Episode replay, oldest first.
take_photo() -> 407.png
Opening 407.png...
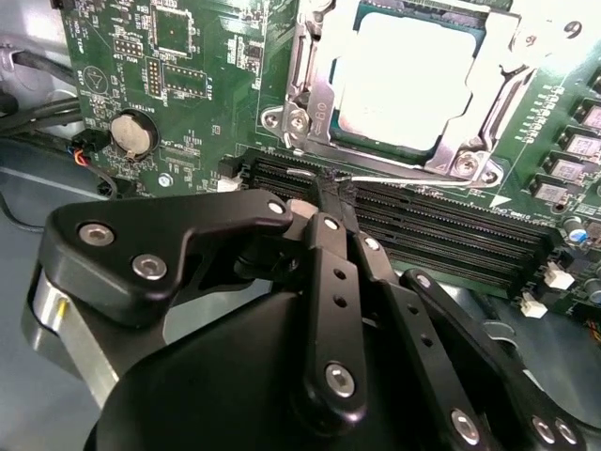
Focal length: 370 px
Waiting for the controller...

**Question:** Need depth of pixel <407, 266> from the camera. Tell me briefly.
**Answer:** The camera is separated from pixel <407, 266> by 18.8 cm.

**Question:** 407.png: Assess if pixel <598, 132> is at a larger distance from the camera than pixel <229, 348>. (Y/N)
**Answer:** Y.

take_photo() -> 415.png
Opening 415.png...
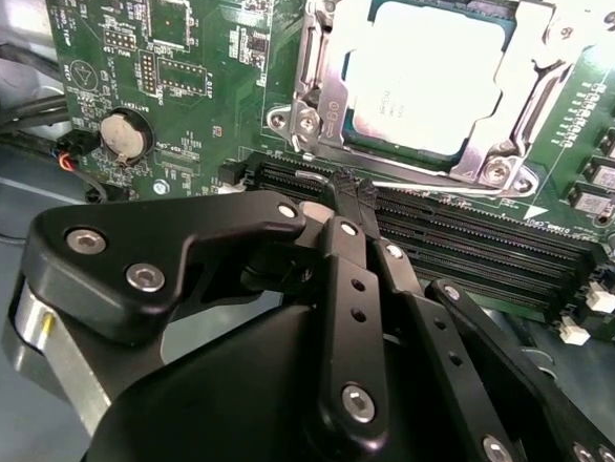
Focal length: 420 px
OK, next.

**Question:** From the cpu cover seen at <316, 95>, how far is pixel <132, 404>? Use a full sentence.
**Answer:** The distance from the cpu cover seen at <316, 95> to pixel <132, 404> is 11.7 cm.

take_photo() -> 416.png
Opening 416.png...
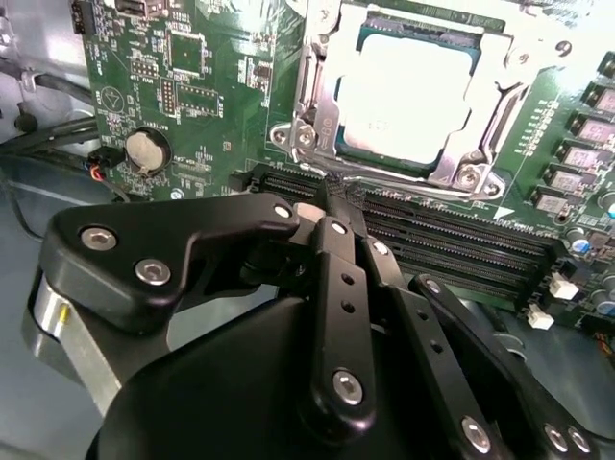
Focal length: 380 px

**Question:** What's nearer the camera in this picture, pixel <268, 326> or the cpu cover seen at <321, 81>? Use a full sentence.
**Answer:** Of pixel <268, 326> and the cpu cover seen at <321, 81>, the shallower in depth is pixel <268, 326>.

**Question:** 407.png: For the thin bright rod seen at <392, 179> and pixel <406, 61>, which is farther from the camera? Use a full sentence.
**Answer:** Of the thin bright rod seen at <392, 179> and pixel <406, 61>, the one farther from the camera is the thin bright rod seen at <392, 179>.

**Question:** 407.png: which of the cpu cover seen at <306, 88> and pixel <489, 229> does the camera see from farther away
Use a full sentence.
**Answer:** Measured from the camera, the farther of the cpu cover seen at <306, 88> and pixel <489, 229> is pixel <489, 229>.

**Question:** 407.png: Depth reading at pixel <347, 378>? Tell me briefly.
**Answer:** The camera depth at pixel <347, 378> is 6.4 cm.

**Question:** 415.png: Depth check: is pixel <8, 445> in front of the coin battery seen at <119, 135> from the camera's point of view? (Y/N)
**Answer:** Y.

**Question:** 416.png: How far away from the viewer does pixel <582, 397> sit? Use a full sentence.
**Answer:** The estimated depth of pixel <582, 397> from the camera is 16.0 cm.

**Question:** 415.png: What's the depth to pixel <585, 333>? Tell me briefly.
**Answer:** Looking through the camera, pixel <585, 333> is about 16.0 cm away.

